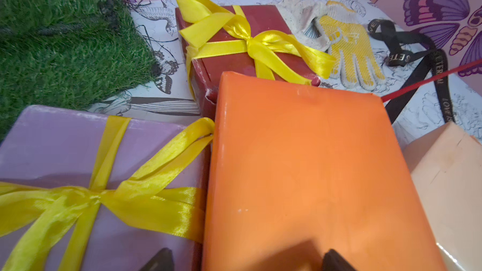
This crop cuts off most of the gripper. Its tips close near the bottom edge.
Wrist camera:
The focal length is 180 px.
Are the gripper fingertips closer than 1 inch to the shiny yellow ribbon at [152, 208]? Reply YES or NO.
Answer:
NO.
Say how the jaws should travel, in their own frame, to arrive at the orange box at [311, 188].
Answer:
1.5 inches to the right, 1.0 inches up, 1.0 inches forward.
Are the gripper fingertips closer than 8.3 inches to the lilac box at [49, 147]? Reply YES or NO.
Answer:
YES.
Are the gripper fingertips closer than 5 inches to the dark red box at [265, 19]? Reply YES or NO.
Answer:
NO.
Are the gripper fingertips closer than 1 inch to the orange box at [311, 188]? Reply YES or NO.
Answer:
NO.
